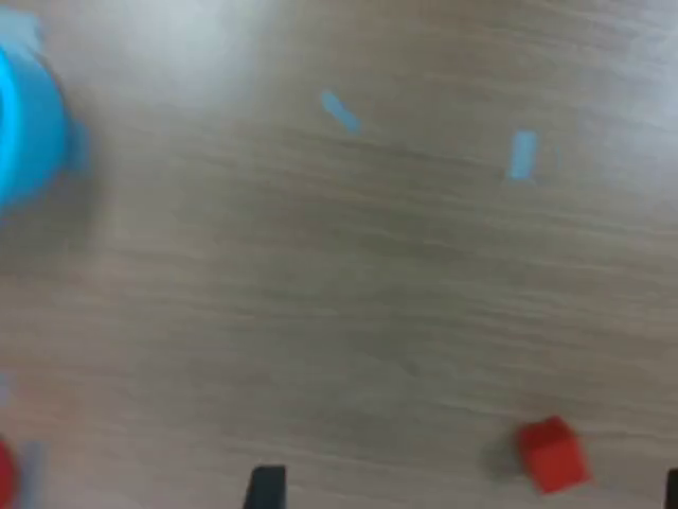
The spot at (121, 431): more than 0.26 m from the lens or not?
yes
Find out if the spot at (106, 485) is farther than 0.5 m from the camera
no
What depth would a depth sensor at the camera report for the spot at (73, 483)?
0.34 m
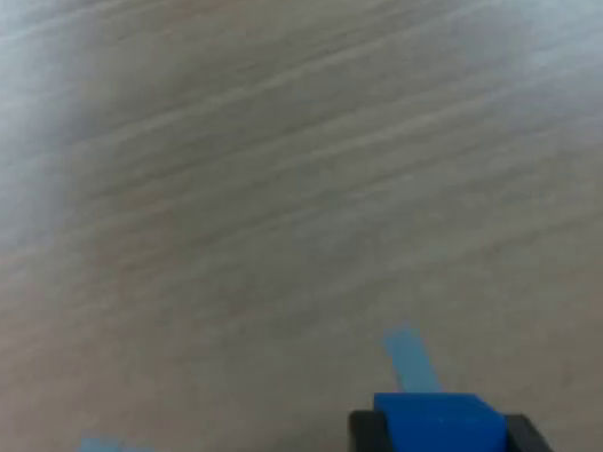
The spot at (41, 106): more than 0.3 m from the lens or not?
no
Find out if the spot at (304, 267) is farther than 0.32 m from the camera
no
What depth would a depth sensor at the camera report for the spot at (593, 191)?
0.22 m
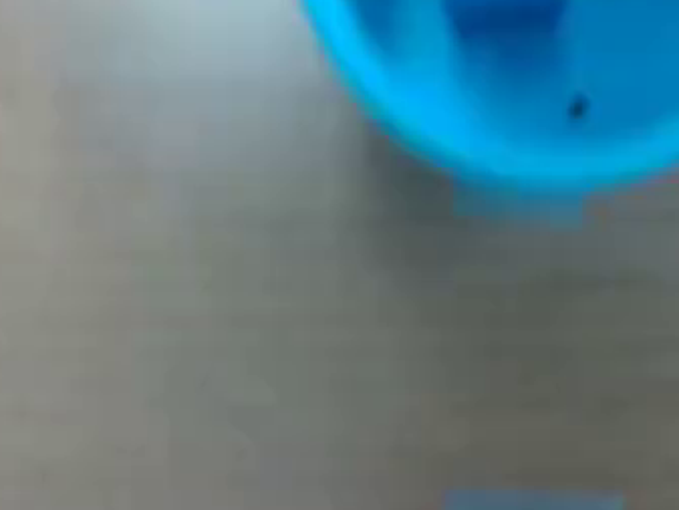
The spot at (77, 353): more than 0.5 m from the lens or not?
no
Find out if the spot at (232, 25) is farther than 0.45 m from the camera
no
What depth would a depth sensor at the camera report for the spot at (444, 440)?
0.30 m
